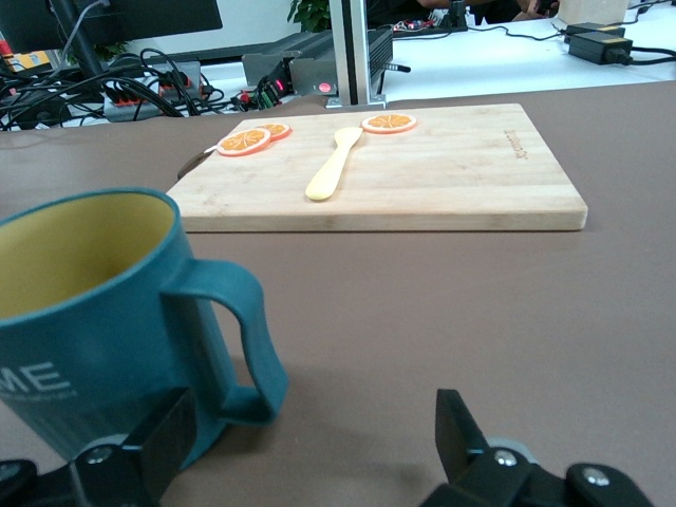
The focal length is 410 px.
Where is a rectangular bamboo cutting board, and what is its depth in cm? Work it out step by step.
Pixel: (475, 168)
Edges: (194, 169), (561, 167)
Size in pixels = sqrt((561 - 194)^2 + (169 - 167)^2) = 367 px
Actual size: about 32.4 cm
Depth = focal length * actual size / size in pixels = 410 * 32.4 / 367 = 36.2 cm
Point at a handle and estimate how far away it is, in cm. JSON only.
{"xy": [251, 406], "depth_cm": 16.7}
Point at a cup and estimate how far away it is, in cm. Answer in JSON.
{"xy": [109, 324], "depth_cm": 11.2}
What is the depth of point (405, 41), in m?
1.01
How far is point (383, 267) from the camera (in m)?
0.27
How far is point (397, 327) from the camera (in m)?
0.22
